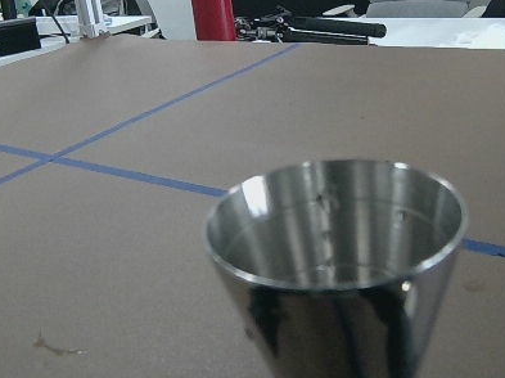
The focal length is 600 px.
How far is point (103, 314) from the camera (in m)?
0.283
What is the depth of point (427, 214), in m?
0.118
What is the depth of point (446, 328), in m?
0.249
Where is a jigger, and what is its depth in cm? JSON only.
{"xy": [333, 252], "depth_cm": 12.8}
